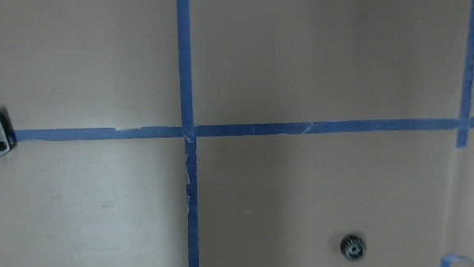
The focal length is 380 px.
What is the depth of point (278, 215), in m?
0.352
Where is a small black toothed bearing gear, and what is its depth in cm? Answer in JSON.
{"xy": [353, 247], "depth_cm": 35.7}
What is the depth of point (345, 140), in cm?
33.9
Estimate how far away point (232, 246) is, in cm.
35.7
